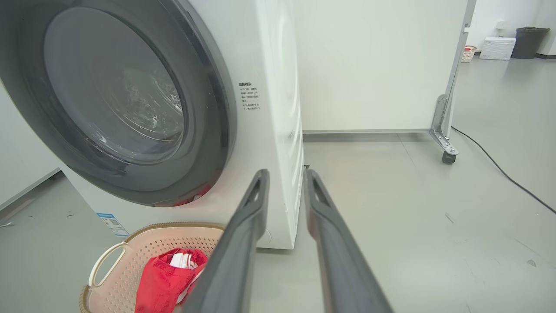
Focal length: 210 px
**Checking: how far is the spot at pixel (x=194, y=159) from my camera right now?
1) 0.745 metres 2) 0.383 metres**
2) 0.383 metres

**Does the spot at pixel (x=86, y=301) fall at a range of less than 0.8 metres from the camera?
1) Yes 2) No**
1) Yes

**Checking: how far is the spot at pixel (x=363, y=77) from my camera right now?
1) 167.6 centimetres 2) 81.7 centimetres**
2) 81.7 centimetres

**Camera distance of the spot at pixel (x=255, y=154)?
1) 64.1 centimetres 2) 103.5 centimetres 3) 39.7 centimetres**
3) 39.7 centimetres

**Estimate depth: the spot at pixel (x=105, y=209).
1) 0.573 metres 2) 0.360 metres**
1) 0.573 metres

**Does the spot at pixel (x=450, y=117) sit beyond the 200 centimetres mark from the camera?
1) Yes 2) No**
2) No

